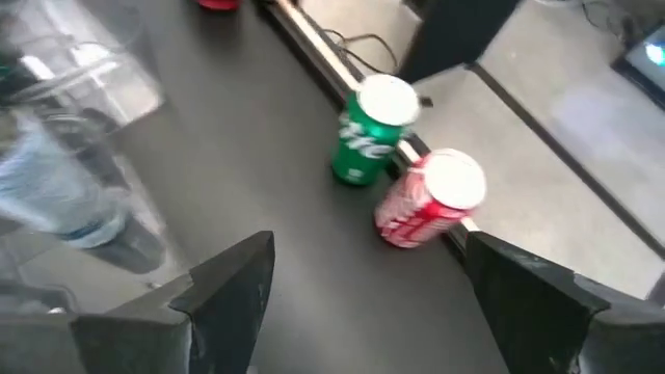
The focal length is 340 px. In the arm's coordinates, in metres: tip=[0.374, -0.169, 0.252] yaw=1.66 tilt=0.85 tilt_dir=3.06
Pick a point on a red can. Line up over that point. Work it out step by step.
Red can: pixel (431, 197)
Going straight down, the gripper lands at: (302, 320)
Gap right in the image: about 0.090 m
Gap up in the image: about 0.084 m
Image right, in the arm's axes = (cos(yaw), sin(yaw)) = (cos(1.66), sin(1.66)) = (-0.089, 0.996)
Image up, in the arm's axes = (-sin(yaw), cos(yaw)) = (-0.996, -0.089)
Move = gap right * image right + gap up * image up = 0.090 * (-0.089, 0.996) + 0.084 * (-0.996, -0.089) = (-0.092, 0.082) m
Target = tip + move = (0.374, -0.169) + (-0.092, 0.082) = (0.282, -0.087) m
Distance to move = sqrt((-0.092)^2 + 0.082^2) = 0.123 m
Already lined up (within 0.02 m)? 0.123 >= 0.02, so no
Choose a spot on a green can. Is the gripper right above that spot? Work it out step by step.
Green can: pixel (363, 140)
Going straight down, the gripper lands at: (302, 320)
Gap right in the image: about 0.039 m
Gap up in the image: about 0.145 m
Image right, in the arm's axes = (cos(yaw), sin(yaw)) = (cos(1.66), sin(1.66)) = (-0.089, 0.996)
Image up, in the arm's axes = (-sin(yaw), cos(yaw)) = (-0.996, -0.089)
Move = gap right * image right + gap up * image up = 0.039 * (-0.089, 0.996) + 0.145 * (-0.996, -0.089) = (-0.148, 0.026) m
Target = tip + move = (0.374, -0.169) + (-0.148, 0.026) = (0.226, -0.143) m
Distance to move = sqrt((-0.148)^2 + 0.026^2) = 0.150 m
Lined up (within 0.02 m)? 0.150 >= 0.02, so no
